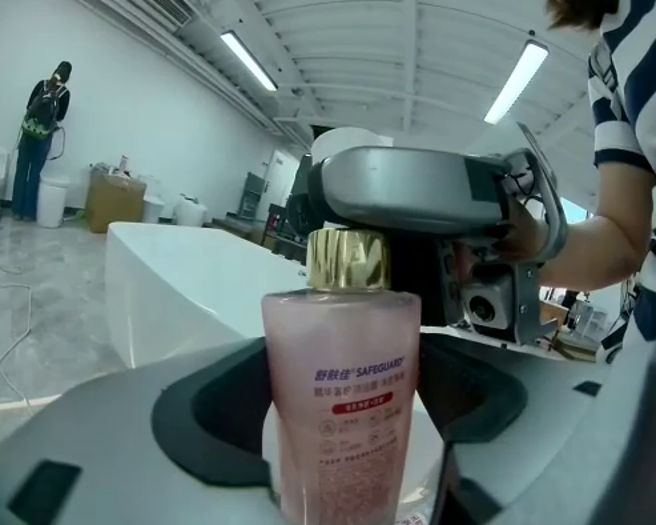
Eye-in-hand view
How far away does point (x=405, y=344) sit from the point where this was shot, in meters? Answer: 0.069
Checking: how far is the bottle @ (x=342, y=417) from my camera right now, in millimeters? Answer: 64
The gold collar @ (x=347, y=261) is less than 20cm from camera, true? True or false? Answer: true
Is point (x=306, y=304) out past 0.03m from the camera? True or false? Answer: true
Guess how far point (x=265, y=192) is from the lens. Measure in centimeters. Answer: 464.2
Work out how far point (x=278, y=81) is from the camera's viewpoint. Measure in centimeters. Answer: 238.7
